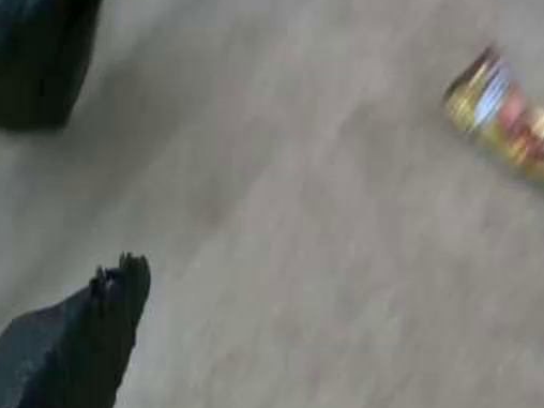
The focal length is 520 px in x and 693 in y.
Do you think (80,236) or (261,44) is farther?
(261,44)

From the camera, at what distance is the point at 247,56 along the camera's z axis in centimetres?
75.0

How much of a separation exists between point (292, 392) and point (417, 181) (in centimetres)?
22.8

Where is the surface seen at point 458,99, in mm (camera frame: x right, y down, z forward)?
(217, -91, 598)

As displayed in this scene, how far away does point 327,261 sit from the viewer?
536mm

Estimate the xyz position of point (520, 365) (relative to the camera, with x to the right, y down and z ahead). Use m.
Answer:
(0.219, 0.106, 0.430)

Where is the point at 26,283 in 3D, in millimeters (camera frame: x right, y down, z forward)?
(-276, 69, 610)

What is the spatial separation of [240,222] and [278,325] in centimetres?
11.8

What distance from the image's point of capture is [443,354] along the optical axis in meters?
0.452

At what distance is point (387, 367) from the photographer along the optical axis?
0.458 metres

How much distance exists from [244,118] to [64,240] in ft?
0.795

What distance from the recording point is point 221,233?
0.587m

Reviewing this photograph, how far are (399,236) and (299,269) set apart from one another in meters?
0.108

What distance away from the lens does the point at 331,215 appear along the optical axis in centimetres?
56.7

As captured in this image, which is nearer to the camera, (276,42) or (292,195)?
(292,195)

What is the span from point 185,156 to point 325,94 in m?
0.184

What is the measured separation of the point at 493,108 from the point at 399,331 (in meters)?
0.239

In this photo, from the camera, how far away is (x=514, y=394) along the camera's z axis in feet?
1.372

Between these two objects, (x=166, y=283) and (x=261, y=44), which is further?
(x=261, y=44)

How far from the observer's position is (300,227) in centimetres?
56.8

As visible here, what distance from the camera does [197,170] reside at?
64.9 cm
